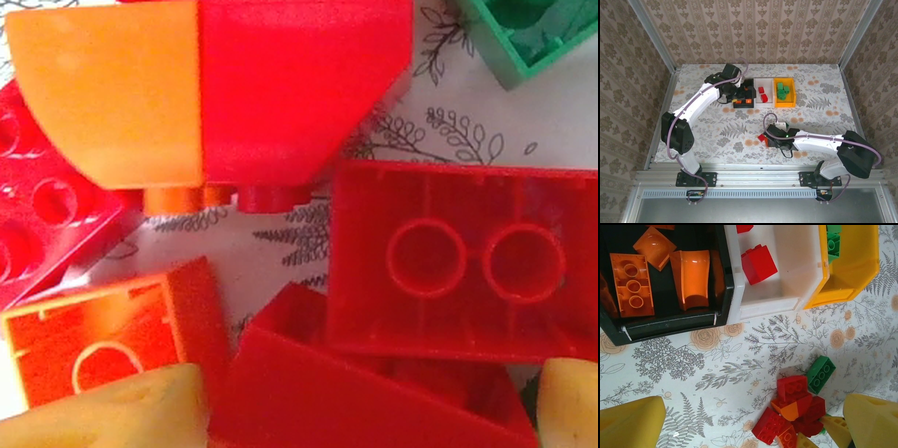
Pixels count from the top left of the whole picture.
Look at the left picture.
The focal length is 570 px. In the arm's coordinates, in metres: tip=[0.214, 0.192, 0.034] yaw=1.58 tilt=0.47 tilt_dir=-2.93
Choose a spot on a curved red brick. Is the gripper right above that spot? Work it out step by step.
Curved red brick: at (333, 383)
Going straight down, the gripper lands at: (373, 388)
Offset right in the image ≈ -0.005 m
Offset up in the image ≈ 0.003 m
Image right, in the arm's axes = (cos(yaw), sin(yaw)) = (cos(1.58), sin(1.58)) = (-0.009, 1.000)
Image up, in the arm's axes = (-sin(yaw), cos(yaw)) = (-1.000, -0.009)
Move = offset right × image right + offset up × image up = -0.005 × (-0.009, 1.000) + 0.003 × (-1.000, -0.009) = (-0.003, -0.005) m
Goal = tip + move = (0.214, 0.192) + (-0.003, -0.005) = (0.211, 0.187) m
Length of the move = √((-0.003)² + (-0.005)²) = 0.006 m
Lined up (within 0.02 m)? 0.006 < 0.02, so yes
